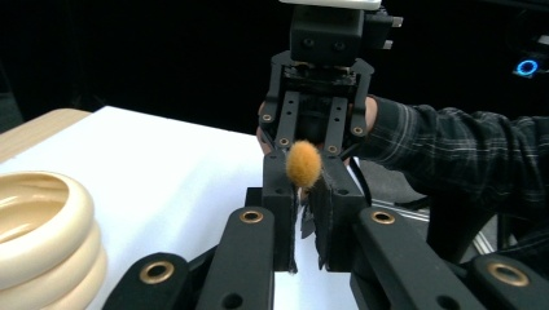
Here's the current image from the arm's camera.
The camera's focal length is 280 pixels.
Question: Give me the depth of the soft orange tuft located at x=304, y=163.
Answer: 8.9 centimetres

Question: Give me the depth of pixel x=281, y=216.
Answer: 8.3 centimetres

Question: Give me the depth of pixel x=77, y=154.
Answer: 41.5 centimetres

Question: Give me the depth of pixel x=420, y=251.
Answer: 6.1 centimetres

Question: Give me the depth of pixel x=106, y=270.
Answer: 27.0 centimetres

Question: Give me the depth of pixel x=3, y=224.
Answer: 23.9 centimetres

